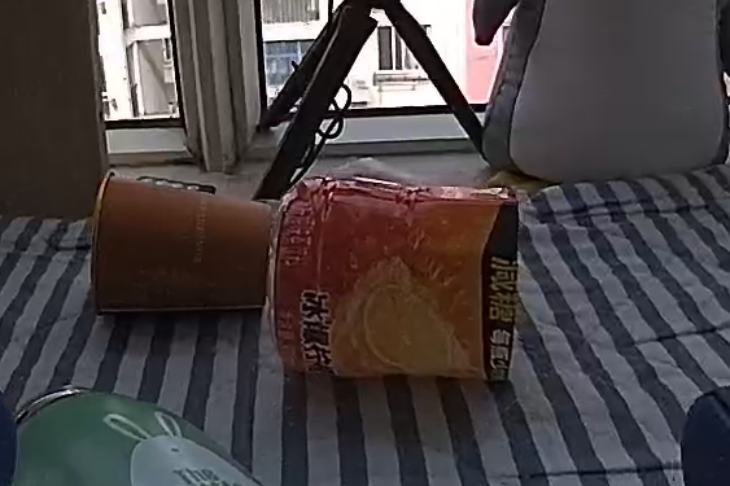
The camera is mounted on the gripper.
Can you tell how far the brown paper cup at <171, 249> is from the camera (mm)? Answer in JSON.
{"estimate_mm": 370}
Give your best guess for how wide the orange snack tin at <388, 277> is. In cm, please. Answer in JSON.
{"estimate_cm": 9.3}
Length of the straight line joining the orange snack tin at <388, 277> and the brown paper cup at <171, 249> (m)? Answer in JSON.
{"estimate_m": 0.121}
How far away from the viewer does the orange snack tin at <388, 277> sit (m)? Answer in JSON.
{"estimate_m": 0.299}
